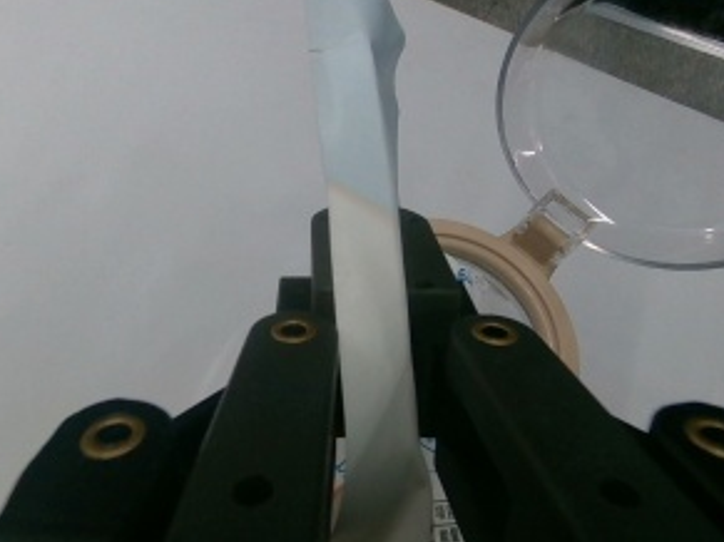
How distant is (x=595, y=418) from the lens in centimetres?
6.4

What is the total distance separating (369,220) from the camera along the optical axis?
9.2 cm

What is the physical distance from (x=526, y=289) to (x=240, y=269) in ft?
0.46

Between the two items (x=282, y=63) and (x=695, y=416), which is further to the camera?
(x=282, y=63)

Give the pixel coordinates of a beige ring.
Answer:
(523,274)

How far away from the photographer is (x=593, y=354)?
0.872ft

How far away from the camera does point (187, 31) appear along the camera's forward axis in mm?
315

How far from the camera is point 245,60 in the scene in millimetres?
311

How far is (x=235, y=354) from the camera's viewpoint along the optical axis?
0.786 feet

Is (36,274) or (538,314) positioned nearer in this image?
(538,314)

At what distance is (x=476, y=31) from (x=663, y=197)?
0.24 meters

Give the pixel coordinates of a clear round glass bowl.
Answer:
[672, 125]

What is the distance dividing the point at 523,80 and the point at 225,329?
0.536 feet

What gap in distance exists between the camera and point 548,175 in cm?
15.6

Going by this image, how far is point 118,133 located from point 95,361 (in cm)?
12.4

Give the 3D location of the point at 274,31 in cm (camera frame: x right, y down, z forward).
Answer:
(-5.4, -14.7, 32.4)

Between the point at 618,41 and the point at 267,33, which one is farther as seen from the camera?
the point at 267,33

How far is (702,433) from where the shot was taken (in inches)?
2.63

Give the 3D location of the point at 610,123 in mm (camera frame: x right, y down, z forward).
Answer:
(66, -39, 146)
